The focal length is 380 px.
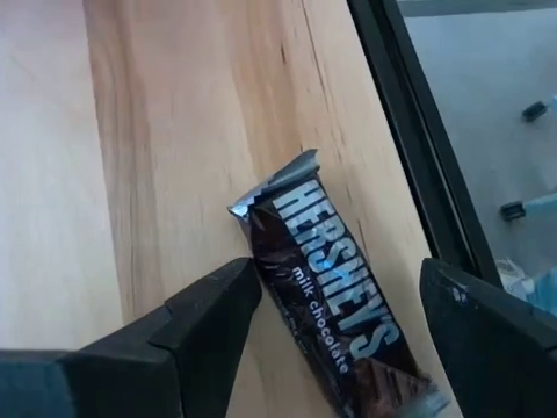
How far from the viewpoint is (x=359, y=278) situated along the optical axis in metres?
0.100

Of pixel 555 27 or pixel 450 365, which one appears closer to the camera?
pixel 450 365

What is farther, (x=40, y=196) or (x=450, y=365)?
(x=40, y=196)

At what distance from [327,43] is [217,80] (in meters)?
0.043

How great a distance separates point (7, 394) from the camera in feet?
0.122

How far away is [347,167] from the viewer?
0.125 m

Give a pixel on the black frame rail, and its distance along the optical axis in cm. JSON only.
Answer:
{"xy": [419, 163], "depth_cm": 13.0}

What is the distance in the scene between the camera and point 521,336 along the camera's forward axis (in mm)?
61

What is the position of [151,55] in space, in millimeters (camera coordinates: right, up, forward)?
(-41, 50, 125)

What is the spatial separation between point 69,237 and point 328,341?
0.252 ft

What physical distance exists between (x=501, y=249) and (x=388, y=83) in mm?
977

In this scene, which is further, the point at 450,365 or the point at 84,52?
the point at 84,52

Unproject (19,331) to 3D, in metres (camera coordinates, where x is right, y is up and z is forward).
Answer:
(-0.067, -0.032, 0.101)

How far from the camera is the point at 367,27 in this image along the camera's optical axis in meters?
0.140

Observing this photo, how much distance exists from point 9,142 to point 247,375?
0.095 metres

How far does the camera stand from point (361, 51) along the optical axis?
5.41 inches

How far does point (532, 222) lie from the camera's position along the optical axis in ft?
3.164

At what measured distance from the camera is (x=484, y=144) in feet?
3.318
